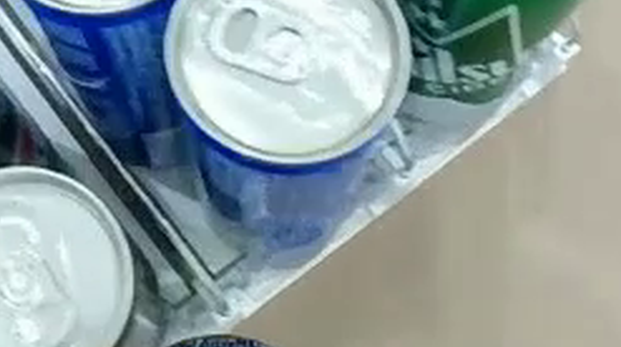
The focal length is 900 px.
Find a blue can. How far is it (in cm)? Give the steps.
Location: (285, 38)
Edge pixels: (167, 43), (382, 135)
Apparent span = sqrt((382 - 167)**2 + (135 - 43)**2) = 234 px
Actual span ~ 5.0 cm
Depth = focal length * actual span / apparent span = 900 * 5.0 / 234 = 19.2 cm
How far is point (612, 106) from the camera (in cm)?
33.4
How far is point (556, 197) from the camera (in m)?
0.329
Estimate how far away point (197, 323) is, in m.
0.318
